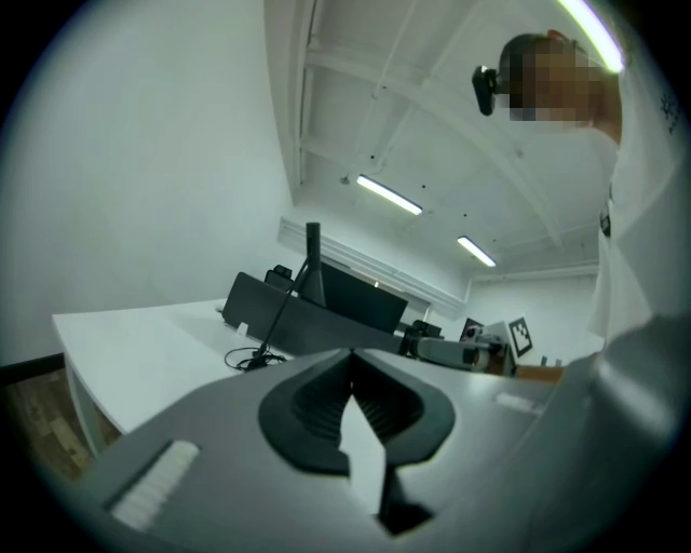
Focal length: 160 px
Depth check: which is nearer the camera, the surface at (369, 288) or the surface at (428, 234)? surface at (369, 288)
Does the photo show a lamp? Yes
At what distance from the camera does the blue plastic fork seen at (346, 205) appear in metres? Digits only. Can't see any blue plastic fork
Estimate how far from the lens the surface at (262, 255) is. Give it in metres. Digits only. 2.92
